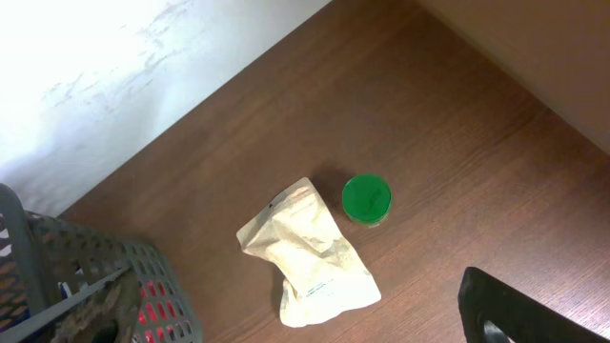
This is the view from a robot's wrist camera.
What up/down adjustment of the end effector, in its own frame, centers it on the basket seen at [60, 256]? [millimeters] Move 143 mm down.
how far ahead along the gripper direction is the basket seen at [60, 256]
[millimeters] Around 179 mm to go.
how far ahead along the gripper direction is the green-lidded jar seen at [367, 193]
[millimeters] Around 294 mm to go.
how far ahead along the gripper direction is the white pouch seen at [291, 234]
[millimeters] Around 316 mm to go.
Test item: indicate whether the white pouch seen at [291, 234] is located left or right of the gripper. From what I can see, left.
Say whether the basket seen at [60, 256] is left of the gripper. yep
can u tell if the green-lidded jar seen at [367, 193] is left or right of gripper It's right for the green-lidded jar seen at [367, 193].
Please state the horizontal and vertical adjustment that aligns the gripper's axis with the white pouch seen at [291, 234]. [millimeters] Move 19 mm left and 213 mm down.
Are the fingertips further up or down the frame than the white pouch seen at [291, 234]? In the frame, the fingertips appear further down.
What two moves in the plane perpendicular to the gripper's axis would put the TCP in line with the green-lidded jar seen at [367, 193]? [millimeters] Shift 85 mm right and 130 mm down.
